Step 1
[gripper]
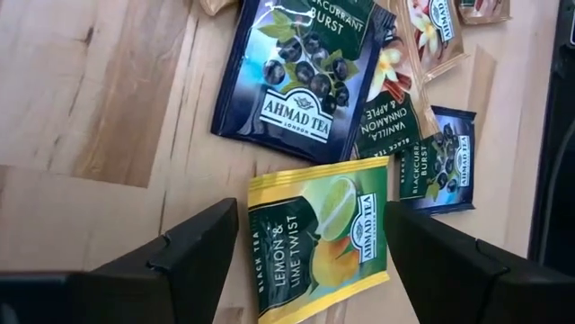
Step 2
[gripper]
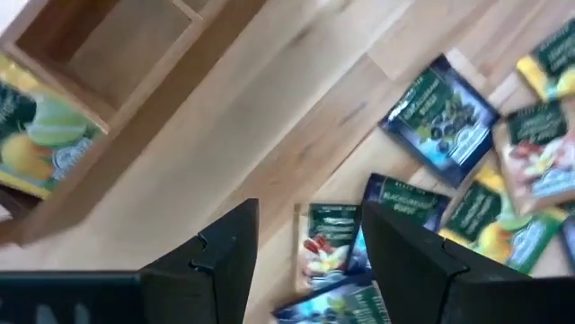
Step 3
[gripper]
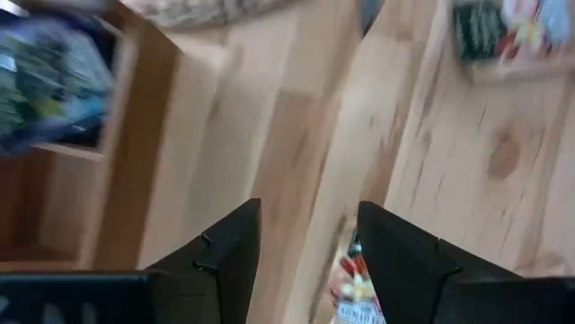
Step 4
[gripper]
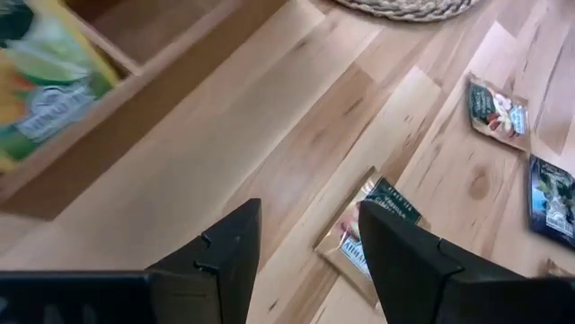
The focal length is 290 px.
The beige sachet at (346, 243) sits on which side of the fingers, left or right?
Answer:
right
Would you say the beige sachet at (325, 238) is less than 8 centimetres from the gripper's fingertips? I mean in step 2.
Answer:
no
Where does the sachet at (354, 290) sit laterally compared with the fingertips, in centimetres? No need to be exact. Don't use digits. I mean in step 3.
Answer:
three centimetres to the right
